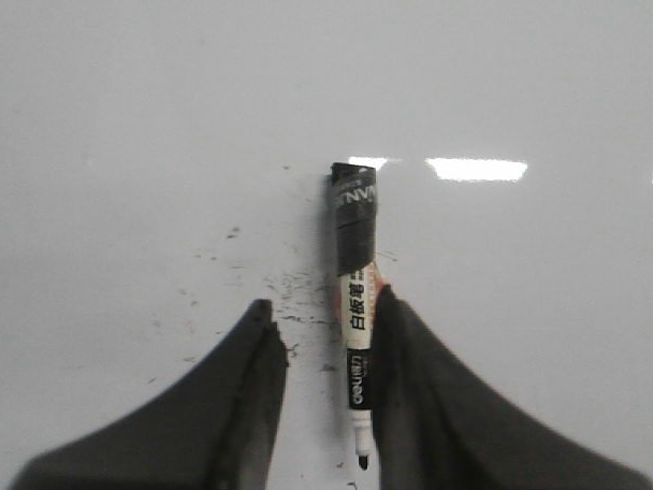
- Camera distance of the marker located at <354, 304>? Round it.
- 23 cm
- How far back from the lens is the spot at <365, 29>? Round it.
- 24 cm
- For this image, determine the depth of the spot at <589, 416>. Round it.
- 27 cm
- How far do you reckon the spot at <192, 229> is from the marker located at <354, 304>? Round it.
- 9 cm
- Between the spot at <590, 311> and the spot at <49, 184>, how far is it? Round it.
- 27 cm
